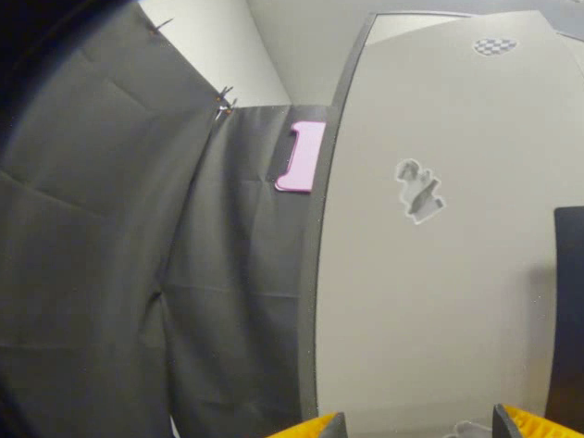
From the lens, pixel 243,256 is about nine hundred forty-five millimetres away.
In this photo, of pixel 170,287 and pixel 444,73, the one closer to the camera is pixel 444,73.
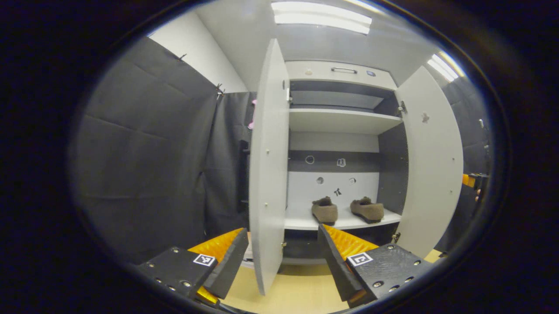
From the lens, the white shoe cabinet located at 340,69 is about four hundred fifty-nine millimetres away.
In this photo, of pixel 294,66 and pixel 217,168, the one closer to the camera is pixel 294,66.
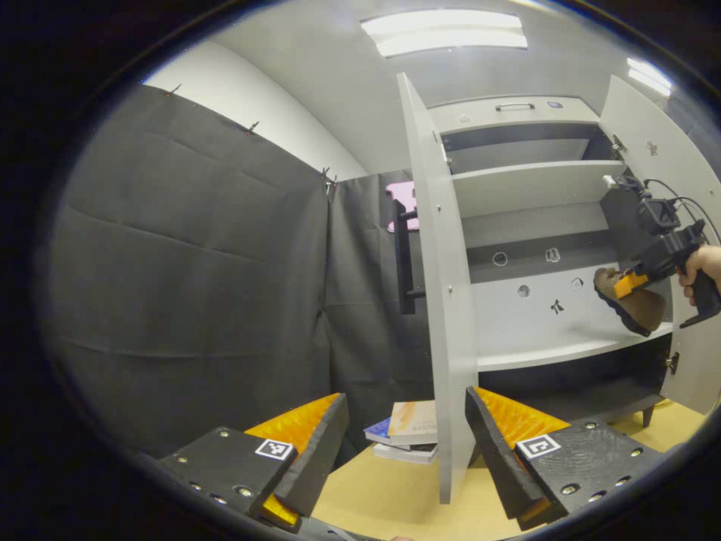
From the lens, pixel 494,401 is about one hundred eighteen millimetres away.
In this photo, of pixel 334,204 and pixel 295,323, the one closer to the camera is pixel 295,323.
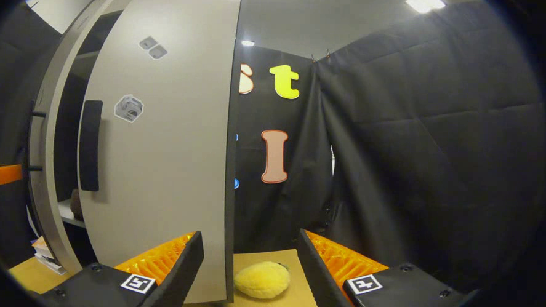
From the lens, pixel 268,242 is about nine hundred eighty-two millimetres away.
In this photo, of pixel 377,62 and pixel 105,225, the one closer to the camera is pixel 105,225.
